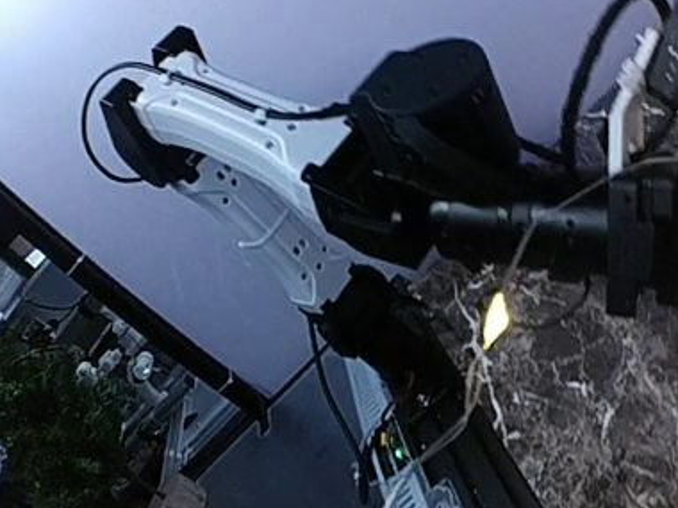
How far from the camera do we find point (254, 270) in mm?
863

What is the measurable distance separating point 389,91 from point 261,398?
2.371ft

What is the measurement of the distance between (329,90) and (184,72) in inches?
15.06

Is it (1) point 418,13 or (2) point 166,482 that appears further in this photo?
(2) point 166,482

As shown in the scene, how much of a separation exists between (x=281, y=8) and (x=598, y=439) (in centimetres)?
63.7

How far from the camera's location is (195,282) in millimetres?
857

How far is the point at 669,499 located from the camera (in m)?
0.336

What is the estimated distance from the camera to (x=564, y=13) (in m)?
0.804

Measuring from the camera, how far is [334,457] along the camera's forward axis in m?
0.683

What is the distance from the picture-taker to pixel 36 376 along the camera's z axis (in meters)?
0.748

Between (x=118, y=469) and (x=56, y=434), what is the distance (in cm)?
12.1

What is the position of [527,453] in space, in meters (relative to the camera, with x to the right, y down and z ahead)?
(0.153, 0.165, 0.468)

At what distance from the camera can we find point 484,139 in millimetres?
265

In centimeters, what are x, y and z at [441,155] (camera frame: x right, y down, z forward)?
(4.5, -4.4, 26.9)

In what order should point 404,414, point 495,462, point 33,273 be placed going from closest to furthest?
point 495,462 < point 404,414 < point 33,273

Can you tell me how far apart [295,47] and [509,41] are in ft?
0.985

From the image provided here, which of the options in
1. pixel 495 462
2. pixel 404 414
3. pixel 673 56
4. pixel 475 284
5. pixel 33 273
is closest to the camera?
pixel 673 56

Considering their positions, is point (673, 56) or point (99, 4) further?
point (99, 4)

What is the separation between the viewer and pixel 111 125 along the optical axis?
46.2cm

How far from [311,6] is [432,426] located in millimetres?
545

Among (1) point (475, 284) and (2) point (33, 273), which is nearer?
(1) point (475, 284)

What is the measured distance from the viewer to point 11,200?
771 millimetres

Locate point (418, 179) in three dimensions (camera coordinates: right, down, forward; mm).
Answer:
(38, -37, 294)
